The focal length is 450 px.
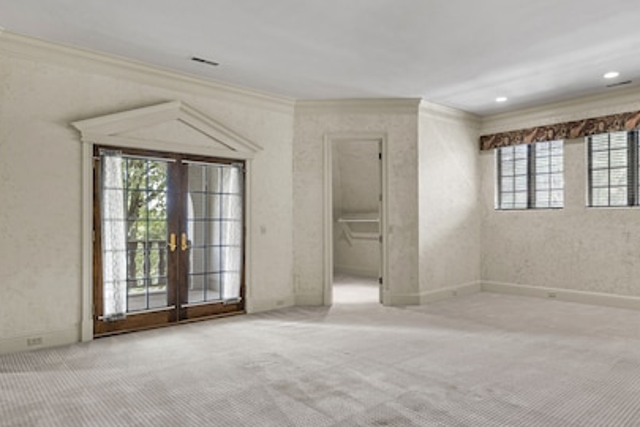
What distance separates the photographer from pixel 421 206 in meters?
6.59

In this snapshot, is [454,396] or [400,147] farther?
[400,147]

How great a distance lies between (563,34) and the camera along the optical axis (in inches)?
158

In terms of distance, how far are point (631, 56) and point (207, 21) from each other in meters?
4.36

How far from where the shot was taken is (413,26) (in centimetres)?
400

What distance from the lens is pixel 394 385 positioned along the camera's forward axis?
3.34 meters

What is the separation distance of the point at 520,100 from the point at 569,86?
33.3 inches

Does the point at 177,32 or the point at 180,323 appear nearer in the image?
the point at 177,32

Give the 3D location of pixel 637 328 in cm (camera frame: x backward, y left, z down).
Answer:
(-465, -365, 132)

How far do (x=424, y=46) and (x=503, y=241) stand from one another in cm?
402

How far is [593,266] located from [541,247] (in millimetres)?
827

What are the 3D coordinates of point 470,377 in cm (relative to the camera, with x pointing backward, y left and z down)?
(-342, -121, 131)

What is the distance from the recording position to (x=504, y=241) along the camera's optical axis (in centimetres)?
716

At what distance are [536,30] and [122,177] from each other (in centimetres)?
457

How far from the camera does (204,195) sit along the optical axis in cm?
590

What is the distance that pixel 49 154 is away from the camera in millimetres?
4879

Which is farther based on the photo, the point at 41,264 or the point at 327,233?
the point at 327,233

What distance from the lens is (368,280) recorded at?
9382 mm

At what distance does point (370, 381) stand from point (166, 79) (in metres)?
4.20

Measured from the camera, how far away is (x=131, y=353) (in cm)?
454

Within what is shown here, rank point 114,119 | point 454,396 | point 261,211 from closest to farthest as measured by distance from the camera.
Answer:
point 454,396 < point 114,119 < point 261,211

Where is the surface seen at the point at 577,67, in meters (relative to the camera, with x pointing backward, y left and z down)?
(-4.88, -3.02, -1.71)

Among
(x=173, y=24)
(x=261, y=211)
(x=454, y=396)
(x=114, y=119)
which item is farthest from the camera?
(x=261, y=211)
